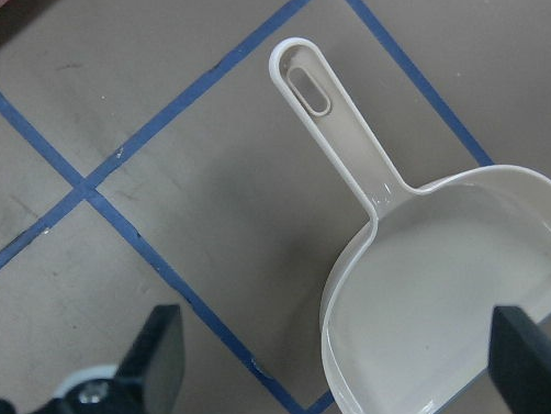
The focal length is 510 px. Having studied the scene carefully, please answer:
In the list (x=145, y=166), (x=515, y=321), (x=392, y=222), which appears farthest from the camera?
(x=392, y=222)

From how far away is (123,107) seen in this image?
0.36 meters

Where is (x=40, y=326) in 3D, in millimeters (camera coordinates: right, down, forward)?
(-166, 84, 365)

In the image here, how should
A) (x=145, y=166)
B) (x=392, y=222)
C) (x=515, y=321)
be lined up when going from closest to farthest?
1. (x=515, y=321)
2. (x=145, y=166)
3. (x=392, y=222)

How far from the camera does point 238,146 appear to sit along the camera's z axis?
37.4cm

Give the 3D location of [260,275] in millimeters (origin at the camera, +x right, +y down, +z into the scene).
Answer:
(-11, 51, 379)

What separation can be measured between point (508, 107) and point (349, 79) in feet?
0.43

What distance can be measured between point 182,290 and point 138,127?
121 mm

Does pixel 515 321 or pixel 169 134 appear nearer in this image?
pixel 515 321

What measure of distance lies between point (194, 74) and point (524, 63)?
0.847 ft

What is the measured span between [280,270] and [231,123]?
0.377 ft

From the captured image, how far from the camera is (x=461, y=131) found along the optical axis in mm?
396

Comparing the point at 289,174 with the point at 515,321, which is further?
the point at 289,174

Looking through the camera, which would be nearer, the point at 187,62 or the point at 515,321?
the point at 515,321

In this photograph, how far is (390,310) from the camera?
0.40 m

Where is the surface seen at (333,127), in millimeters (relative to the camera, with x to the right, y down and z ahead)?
(43, -59, 379)

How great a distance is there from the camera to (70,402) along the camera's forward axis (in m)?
0.10

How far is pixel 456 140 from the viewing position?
1.291 feet

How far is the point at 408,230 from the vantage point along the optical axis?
0.40 m

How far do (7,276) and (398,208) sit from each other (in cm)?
28.9

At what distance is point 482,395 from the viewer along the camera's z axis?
1.318 feet

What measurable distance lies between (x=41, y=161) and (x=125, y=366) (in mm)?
292

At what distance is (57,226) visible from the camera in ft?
1.20
